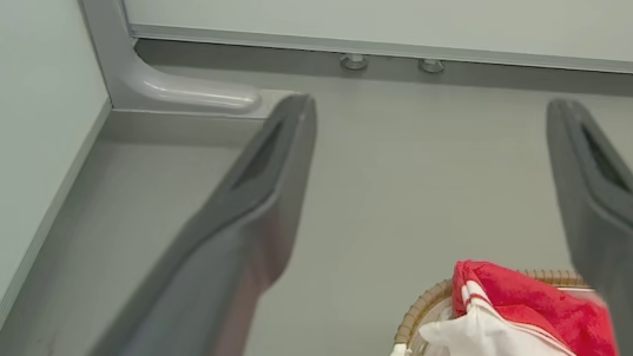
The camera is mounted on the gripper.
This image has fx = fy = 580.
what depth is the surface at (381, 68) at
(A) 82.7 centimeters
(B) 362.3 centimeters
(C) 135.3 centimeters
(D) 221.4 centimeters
A
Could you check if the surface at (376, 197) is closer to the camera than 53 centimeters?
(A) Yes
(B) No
B
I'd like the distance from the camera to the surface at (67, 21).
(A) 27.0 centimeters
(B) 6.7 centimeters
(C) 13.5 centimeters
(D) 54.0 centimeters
D
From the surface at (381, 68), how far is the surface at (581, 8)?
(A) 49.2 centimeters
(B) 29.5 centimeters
B
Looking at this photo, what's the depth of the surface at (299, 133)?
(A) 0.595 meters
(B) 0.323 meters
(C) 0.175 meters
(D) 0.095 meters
D
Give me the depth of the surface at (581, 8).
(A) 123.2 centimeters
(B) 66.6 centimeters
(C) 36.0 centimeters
B
